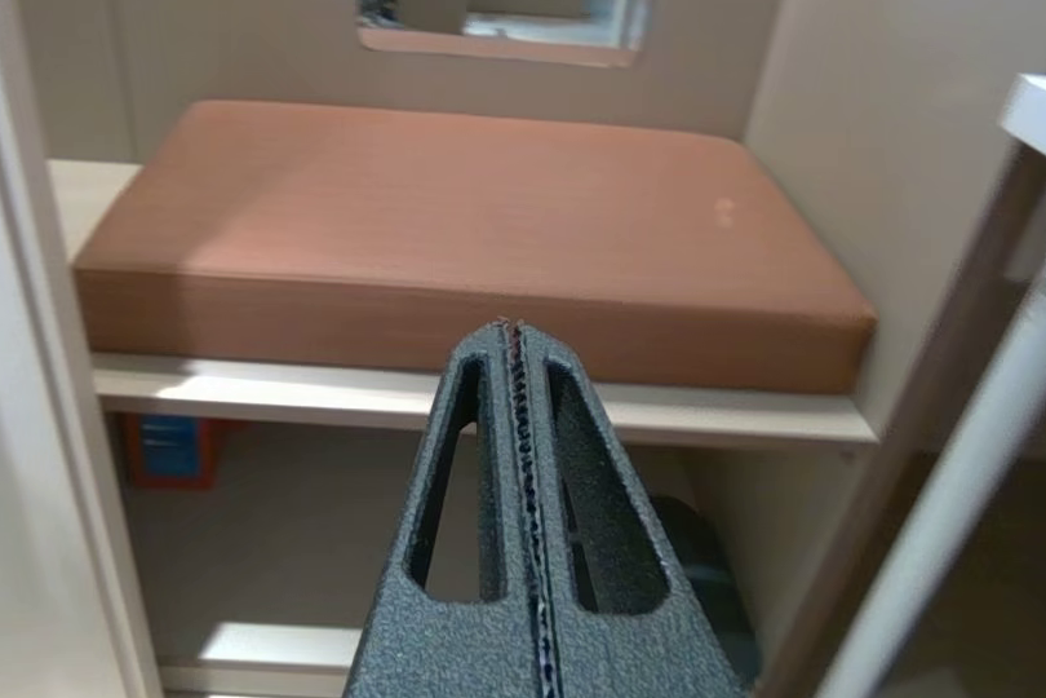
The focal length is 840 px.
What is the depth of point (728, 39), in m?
1.01
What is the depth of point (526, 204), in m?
0.83
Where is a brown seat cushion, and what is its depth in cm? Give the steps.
Pixel: (324, 233)
Endpoints: (101, 222), (838, 265)
Span in the image = √((838 - 101)² + (265 - 222)²) = 738 px
Physical span ≈ 68.1 cm
Depth = focal length × physical span / span in the image = 840 × 68.1 / 738 = 77.5 cm
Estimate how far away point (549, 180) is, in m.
0.89
